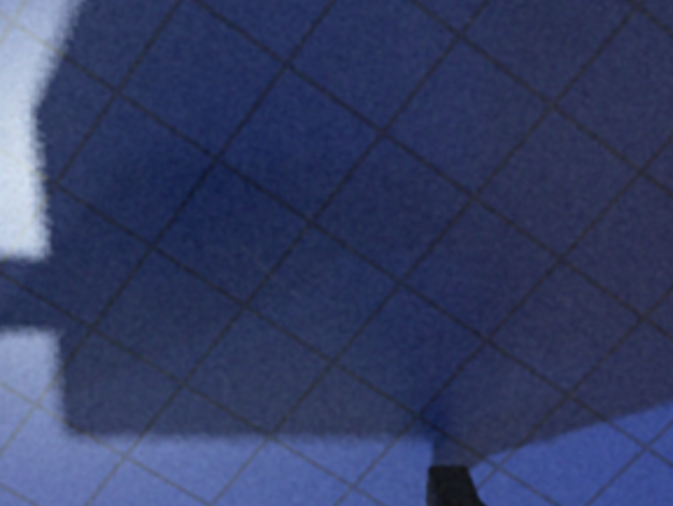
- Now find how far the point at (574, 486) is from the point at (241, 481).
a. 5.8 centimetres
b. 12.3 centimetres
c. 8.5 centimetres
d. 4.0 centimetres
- a.
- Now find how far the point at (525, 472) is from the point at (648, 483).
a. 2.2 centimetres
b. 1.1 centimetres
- a.
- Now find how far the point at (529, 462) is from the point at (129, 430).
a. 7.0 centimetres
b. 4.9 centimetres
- a.
